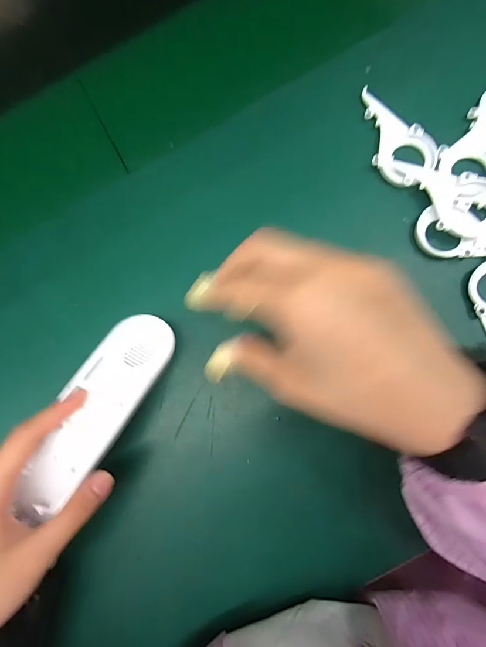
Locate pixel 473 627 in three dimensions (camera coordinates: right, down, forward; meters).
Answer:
(0.134, 0.178, 0.193)

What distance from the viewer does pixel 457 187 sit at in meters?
0.27

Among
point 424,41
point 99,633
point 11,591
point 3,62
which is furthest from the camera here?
point 3,62

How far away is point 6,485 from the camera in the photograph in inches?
8.00

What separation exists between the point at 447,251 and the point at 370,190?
8.4 centimetres

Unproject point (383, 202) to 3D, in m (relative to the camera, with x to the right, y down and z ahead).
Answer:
(0.123, -0.106, 0.288)

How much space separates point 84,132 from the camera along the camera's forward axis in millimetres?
314

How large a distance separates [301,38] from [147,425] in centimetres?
39.3

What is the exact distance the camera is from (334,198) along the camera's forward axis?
0.31 metres

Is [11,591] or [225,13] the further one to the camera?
[225,13]

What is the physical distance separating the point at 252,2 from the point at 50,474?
1.509 ft

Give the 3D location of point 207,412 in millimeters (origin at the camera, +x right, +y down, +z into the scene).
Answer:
(-29, 74, 272)

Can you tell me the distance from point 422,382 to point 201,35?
384mm

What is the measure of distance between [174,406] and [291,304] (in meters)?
0.17

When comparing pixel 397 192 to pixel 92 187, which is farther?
pixel 92 187

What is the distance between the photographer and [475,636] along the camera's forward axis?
0.19 m

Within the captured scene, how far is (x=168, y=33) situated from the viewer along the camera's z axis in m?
0.33

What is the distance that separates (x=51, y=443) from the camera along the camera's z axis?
9.48 inches

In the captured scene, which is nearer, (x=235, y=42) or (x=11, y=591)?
(x=11, y=591)

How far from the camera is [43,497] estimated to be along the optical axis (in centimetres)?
23.2

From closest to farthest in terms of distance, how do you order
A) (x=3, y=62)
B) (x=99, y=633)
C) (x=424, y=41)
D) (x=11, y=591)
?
1. (x=11, y=591)
2. (x=99, y=633)
3. (x=424, y=41)
4. (x=3, y=62)

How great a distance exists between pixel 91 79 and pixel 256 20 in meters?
0.17

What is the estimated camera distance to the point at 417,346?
0.15 m
